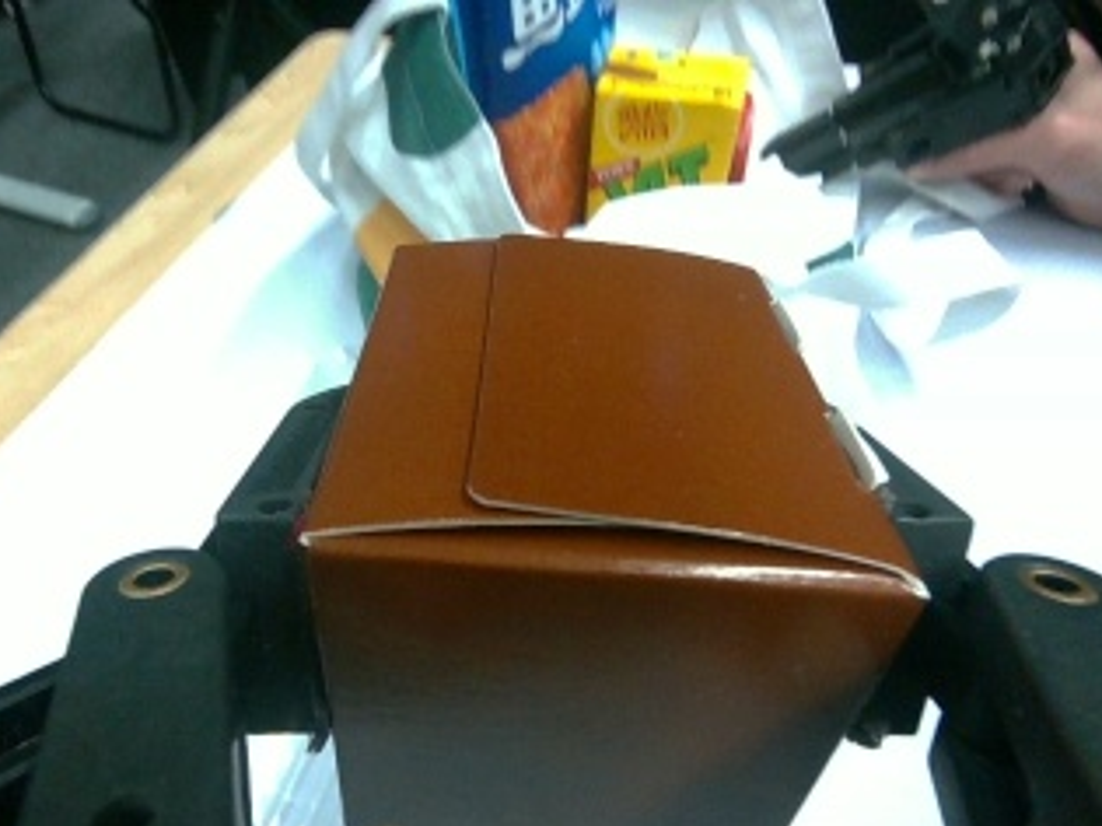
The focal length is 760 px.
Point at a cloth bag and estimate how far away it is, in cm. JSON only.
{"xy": [862, 264], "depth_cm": 28.1}
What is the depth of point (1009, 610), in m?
0.066
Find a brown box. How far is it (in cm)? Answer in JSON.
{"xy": [610, 579], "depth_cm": 6.7}
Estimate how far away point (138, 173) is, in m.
1.596
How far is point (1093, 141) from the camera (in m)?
0.366
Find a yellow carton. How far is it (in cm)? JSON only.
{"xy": [669, 120], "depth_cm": 33.1}
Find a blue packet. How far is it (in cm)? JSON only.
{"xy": [540, 54], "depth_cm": 31.7}
